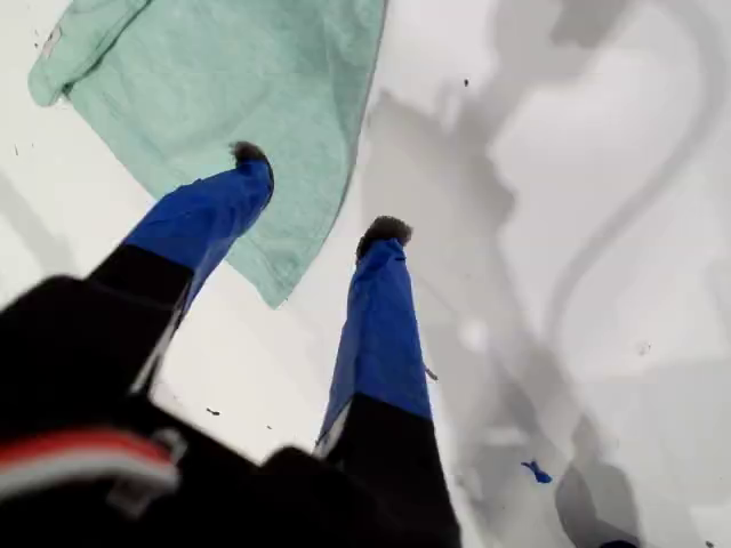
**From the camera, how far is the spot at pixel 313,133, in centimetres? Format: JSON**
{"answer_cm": 29.7}

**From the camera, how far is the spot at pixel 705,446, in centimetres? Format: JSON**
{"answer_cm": 23.5}

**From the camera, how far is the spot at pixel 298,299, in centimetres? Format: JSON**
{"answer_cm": 33.1}

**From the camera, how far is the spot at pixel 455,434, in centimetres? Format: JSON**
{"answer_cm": 30.8}

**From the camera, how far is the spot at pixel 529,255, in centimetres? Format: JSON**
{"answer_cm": 25.8}

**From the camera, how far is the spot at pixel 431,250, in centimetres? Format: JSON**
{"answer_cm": 28.8}

